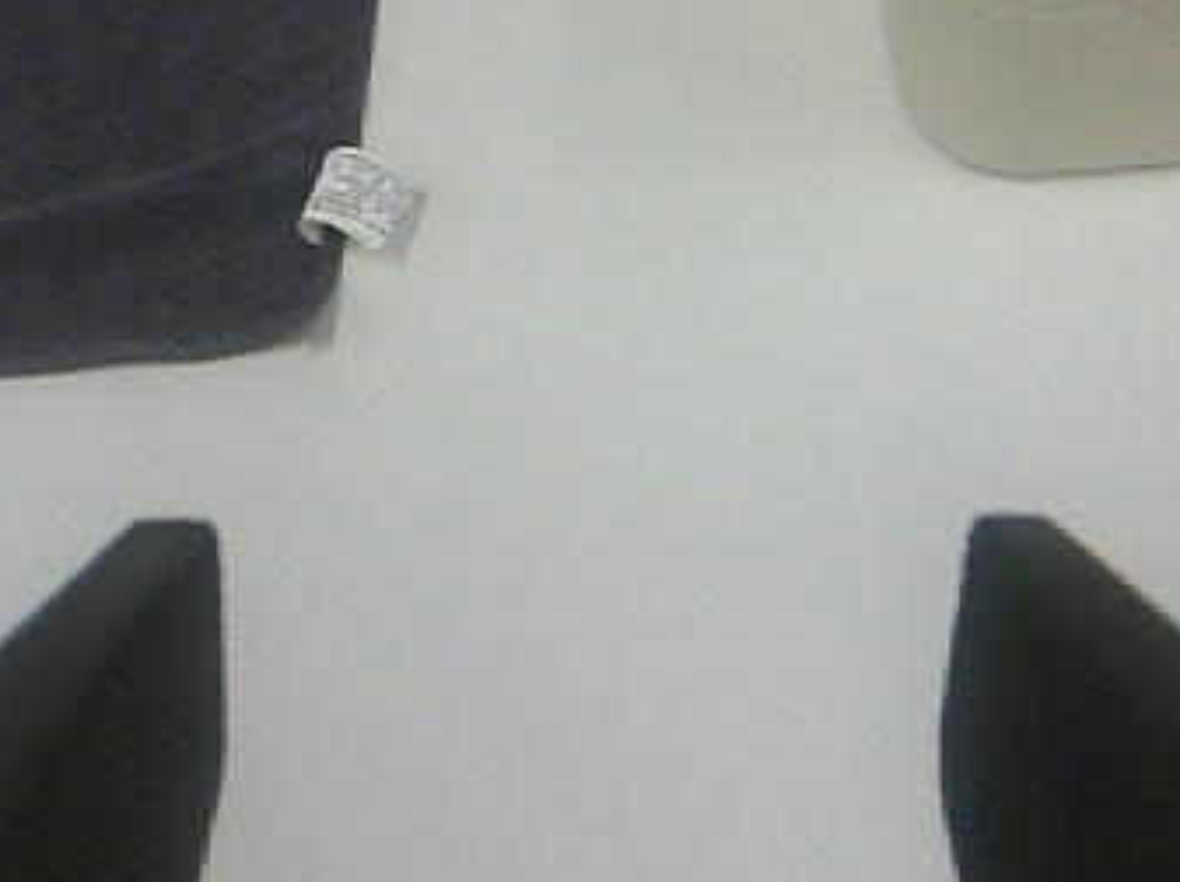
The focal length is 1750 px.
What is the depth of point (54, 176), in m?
0.497
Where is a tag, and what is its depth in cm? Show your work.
Position in the image: (362, 201)
Edge pixels: (317, 186), (405, 230)
Size in pixels = sqrt((405 - 317)^2 + (230 - 186)^2) = 98 px
True size: about 2.7 cm
Depth = focal length * true size / size in pixels = 1750 * 2.7 / 98 = 48.2 cm
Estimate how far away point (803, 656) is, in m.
0.390
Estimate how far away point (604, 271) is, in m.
0.463
